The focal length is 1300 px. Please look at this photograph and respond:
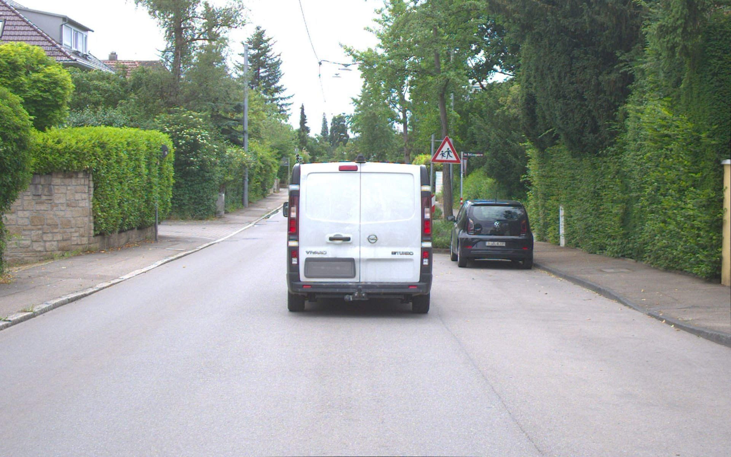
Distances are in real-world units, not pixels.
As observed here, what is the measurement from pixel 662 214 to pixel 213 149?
1280 inches

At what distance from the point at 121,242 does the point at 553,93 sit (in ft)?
37.8

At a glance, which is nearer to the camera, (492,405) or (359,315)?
(492,405)

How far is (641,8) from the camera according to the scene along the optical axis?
2855cm

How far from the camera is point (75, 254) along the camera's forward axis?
2910 centimetres

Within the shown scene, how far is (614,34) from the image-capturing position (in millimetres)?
28132

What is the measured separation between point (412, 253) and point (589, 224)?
56.8 feet

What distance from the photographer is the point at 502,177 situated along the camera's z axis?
6277 cm

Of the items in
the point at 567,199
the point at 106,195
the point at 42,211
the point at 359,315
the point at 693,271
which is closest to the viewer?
the point at 359,315

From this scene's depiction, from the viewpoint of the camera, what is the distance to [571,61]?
1174 inches

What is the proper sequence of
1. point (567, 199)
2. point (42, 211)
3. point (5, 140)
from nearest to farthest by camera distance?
1. point (5, 140)
2. point (42, 211)
3. point (567, 199)

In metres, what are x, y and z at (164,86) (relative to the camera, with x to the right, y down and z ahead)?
(-8.47, -5.84, 55.73)

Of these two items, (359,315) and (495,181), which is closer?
(359,315)

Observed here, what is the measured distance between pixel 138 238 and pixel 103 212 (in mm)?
4923

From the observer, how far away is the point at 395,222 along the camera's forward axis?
15.7m

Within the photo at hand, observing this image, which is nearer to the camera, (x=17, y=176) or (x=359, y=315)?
(x=359, y=315)

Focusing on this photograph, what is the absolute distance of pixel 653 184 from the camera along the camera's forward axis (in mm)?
25945

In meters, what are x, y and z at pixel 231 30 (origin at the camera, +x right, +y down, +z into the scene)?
(-5.87, -8.56, 58.11)

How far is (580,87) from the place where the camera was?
1159 inches

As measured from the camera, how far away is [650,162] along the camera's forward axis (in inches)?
1020

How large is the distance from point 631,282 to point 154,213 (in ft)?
62.6

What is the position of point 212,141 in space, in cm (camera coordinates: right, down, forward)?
(-627, -341, 5421)

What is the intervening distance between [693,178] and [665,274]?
1756mm
